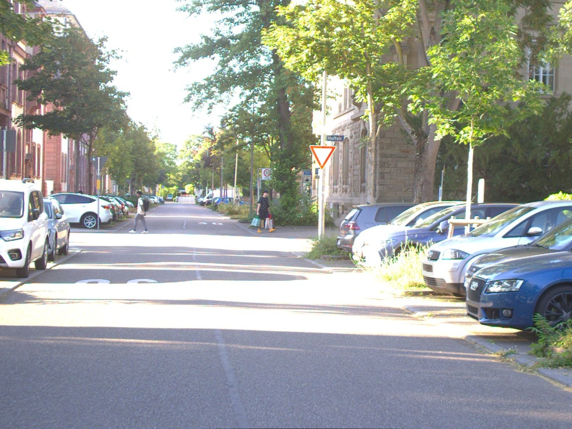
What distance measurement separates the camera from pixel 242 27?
6249 centimetres

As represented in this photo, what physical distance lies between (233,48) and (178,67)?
299cm

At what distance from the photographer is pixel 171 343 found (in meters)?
13.0

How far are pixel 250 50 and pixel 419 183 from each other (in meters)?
11.3

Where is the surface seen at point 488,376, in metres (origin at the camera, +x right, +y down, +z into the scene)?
(1.85, 1.47, 11.21)

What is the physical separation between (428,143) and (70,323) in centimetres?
3757

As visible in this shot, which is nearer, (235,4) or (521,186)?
(521,186)

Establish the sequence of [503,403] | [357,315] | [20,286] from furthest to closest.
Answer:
[20,286] → [357,315] → [503,403]

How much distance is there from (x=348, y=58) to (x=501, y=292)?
19.3 meters

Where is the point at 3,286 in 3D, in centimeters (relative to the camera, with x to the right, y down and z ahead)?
(-471, 120, 2049)

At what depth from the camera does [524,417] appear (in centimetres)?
901

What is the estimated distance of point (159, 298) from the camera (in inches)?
728

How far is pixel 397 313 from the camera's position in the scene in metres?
17.3

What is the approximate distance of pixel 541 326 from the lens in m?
13.2

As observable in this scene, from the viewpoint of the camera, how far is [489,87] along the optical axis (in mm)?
21264

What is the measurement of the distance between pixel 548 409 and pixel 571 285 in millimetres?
4110

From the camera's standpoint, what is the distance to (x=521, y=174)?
53695mm

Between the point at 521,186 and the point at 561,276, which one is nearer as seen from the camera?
the point at 561,276

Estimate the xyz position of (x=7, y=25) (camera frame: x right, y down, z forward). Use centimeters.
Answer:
(-423, -285, 1866)

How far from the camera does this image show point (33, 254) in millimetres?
22245

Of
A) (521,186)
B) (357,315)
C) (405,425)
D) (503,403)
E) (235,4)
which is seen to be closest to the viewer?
(405,425)

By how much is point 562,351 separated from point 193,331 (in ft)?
14.3

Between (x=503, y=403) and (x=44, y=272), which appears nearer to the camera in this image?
(x=503, y=403)
